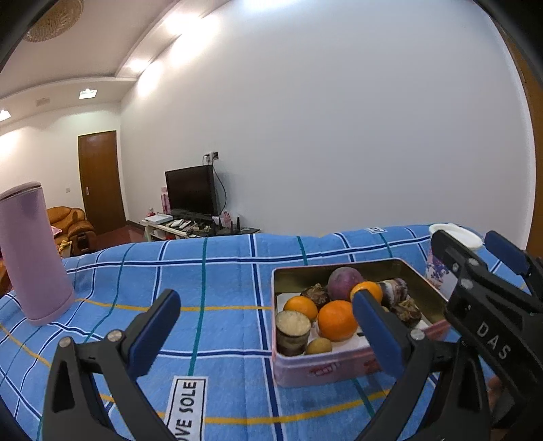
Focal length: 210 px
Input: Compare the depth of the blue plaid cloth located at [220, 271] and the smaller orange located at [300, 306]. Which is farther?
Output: The blue plaid cloth
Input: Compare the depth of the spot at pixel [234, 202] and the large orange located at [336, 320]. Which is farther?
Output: The spot at pixel [234, 202]
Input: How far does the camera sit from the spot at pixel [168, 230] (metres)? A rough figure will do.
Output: 1.80 m
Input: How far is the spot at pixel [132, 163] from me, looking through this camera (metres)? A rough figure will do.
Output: 2.94 m
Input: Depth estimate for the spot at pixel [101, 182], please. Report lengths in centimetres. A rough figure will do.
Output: 307 cm
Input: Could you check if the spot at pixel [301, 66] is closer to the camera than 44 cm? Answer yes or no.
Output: No
